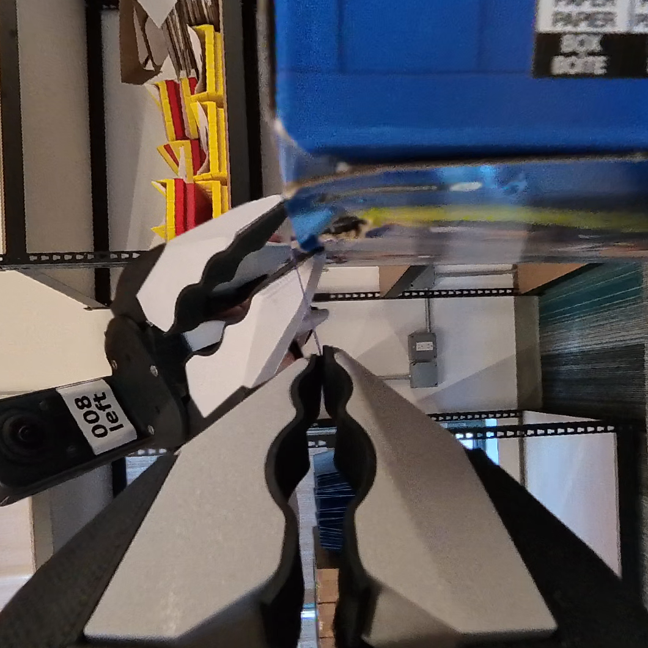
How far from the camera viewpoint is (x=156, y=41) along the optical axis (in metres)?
1.62

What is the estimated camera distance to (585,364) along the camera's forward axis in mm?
1739

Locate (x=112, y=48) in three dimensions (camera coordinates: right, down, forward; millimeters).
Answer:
(-844, -1044, 2156)

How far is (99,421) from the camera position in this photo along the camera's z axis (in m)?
0.25

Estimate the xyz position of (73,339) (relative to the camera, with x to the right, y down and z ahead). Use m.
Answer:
(-1.015, 0.092, 1.992)

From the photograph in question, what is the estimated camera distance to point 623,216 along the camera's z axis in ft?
0.34

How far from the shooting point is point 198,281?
200 millimetres

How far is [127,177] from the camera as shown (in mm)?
2093

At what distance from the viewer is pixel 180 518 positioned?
0.08m

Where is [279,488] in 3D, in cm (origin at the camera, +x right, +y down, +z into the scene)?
(-0.9, 3.4, 9.4)

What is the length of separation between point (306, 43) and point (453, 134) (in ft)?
0.06

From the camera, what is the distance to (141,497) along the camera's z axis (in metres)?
0.08

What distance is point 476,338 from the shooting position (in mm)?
2071
